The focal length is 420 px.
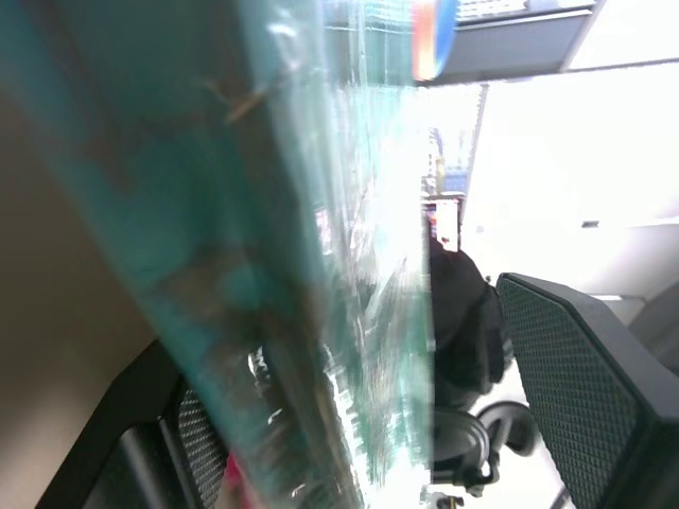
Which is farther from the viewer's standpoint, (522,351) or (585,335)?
(522,351)

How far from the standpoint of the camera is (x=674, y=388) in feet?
0.198

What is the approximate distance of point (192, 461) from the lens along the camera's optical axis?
2.65 inches

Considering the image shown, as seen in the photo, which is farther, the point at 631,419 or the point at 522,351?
the point at 522,351

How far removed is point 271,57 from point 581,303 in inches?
2.72

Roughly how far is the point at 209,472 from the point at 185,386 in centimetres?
1.8

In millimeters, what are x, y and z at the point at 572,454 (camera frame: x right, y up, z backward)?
(42, -36, -74)

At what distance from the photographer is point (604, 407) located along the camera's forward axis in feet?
0.209

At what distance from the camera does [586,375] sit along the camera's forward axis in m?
0.068

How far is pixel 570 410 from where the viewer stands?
7.4cm

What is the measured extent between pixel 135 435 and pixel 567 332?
2.86 inches

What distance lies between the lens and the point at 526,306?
0.092m

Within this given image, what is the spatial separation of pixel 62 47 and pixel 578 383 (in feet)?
0.305

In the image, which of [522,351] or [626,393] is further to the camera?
[522,351]

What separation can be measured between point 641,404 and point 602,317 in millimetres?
19

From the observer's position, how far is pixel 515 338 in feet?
0.330

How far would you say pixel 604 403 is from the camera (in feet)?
0.209

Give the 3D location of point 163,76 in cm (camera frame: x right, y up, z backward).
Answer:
(-2.6, 2.6, -6.1)

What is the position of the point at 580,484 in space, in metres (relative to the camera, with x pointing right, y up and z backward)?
(0.042, -0.040, -0.072)

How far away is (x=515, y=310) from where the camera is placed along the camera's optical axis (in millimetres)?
100

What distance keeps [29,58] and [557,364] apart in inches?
3.82
